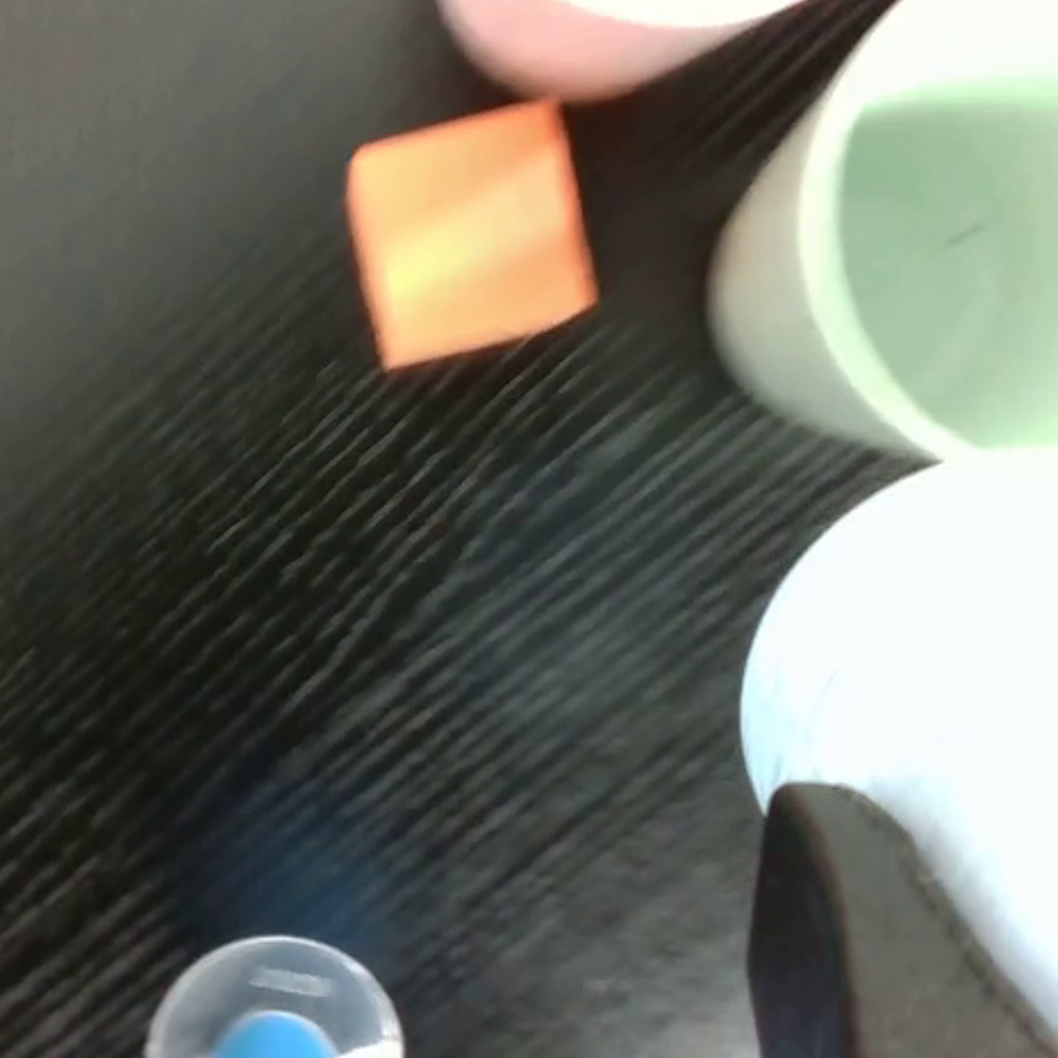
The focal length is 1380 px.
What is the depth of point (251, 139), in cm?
30.1
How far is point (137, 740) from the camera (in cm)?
30.0
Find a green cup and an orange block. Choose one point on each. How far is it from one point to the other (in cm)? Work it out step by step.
Green cup: at (945, 278), depth ~ 29.7 cm
Orange block: at (472, 260), depth ~ 28.0 cm
Offset in the image plane ~ 10.2 cm
Depth offset = 29.7 - 28.0 = 1.7 cm
Total distance = sqrt(offset in the image plane**2 + depth offset**2) = sqrt(10.2**2 + 1.7**2) = 10.3 cm
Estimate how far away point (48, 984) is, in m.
0.299
